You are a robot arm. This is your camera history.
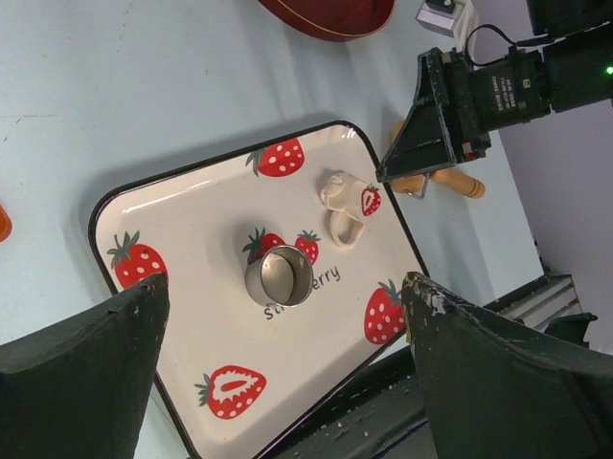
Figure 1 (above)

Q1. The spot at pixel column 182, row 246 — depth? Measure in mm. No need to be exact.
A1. 374 millimeters

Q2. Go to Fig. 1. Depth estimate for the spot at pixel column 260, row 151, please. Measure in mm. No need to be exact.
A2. 435 millimeters

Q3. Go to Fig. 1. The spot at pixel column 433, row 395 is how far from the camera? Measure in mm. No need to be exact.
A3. 117 millimeters

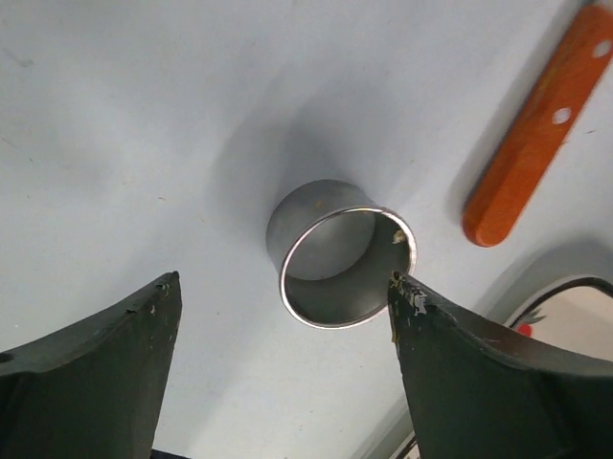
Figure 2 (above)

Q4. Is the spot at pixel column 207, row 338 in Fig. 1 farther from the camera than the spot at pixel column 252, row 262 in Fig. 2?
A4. Yes

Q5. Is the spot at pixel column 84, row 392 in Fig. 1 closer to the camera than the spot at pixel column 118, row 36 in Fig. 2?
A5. Yes

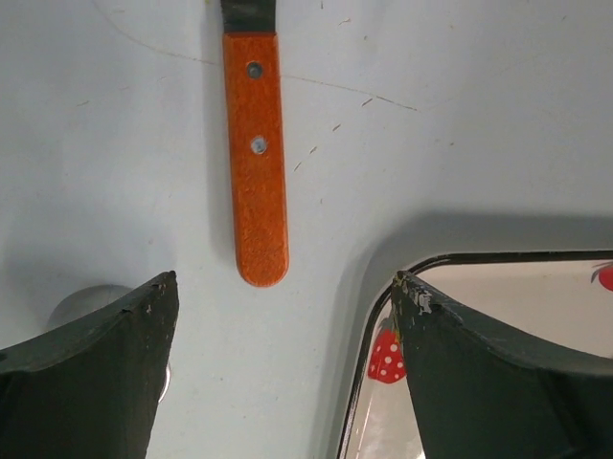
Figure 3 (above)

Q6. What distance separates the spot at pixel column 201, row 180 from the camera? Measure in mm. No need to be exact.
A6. 191 millimeters

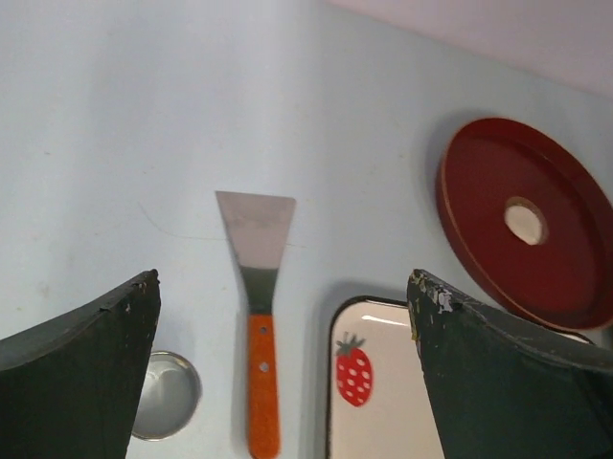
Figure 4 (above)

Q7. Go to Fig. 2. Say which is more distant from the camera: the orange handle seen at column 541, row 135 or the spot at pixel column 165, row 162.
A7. The orange handle seen at column 541, row 135

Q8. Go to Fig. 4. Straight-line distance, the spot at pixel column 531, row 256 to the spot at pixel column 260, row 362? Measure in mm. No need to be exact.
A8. 381 millimeters

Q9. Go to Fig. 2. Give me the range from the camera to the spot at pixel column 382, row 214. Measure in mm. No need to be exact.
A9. 184 millimeters

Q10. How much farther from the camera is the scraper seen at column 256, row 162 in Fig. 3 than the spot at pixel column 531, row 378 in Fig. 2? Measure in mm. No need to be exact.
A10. 119 millimeters

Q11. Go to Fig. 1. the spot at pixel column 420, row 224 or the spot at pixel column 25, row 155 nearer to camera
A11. The spot at pixel column 25, row 155

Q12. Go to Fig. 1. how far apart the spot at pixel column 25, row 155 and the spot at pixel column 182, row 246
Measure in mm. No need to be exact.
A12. 146 millimeters

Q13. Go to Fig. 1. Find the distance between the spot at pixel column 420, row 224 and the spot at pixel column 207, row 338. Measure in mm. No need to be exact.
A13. 338 millimeters

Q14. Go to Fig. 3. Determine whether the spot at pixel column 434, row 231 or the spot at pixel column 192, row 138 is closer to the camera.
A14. The spot at pixel column 192, row 138

